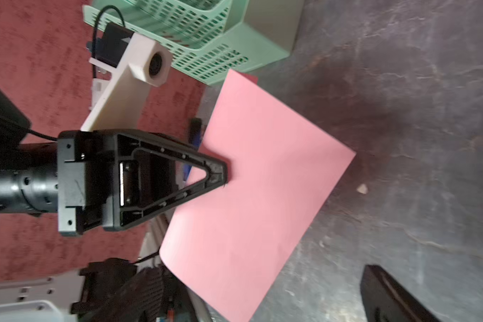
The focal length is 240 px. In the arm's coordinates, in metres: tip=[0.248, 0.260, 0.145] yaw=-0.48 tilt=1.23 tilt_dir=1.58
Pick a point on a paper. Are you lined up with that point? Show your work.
Paper: pixel (237, 231)
Spot straight below the gripper: (413, 287)
Gap right in the picture ~ -0.073 m
Gap up in the picture ~ 0.034 m
Picture right, in the arm's axes = (cos(yaw), sin(yaw)) = (cos(-0.48), sin(-0.48)) = (0.887, -0.462)
Picture up, in the arm's axes = (-sin(yaw), cos(yaw)) = (0.462, 0.887)
Move = gap right * picture right + gap up * picture up = -0.073 * (0.887, -0.462) + 0.034 * (0.462, 0.887) = (-0.049, 0.064) m
New position = tip + move = (0.248, 0.260) + (-0.049, 0.064) = (0.199, 0.324) m
Distance to move = sqrt((-0.049)**2 + 0.064**2) = 0.081 m
Lined up (within 0.02 m)? 0.081 >= 0.02, so no
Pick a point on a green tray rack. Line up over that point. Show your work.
Green tray rack: pixel (239, 34)
Spot straight below the gripper: (413, 287)
Gap right in the picture ~ -0.111 m
Gap up in the picture ~ 0.295 m
Picture right, in the arm's axes = (cos(yaw), sin(yaw)) = (cos(-0.48), sin(-0.48)) = (0.887, -0.462)
Picture up, in the arm's axes = (-sin(yaw), cos(yaw)) = (0.462, 0.887)
Move = gap right * picture right + gap up * picture up = -0.111 * (0.887, -0.462) + 0.295 * (0.462, 0.887) = (0.038, 0.313) m
New position = tip + move = (0.248, 0.260) + (0.038, 0.313) = (0.286, 0.573) m
Distance to move = sqrt(0.038**2 + 0.313**2) = 0.315 m
Lined up before the move (within 0.02 m)? 0.315 >= 0.02, so no
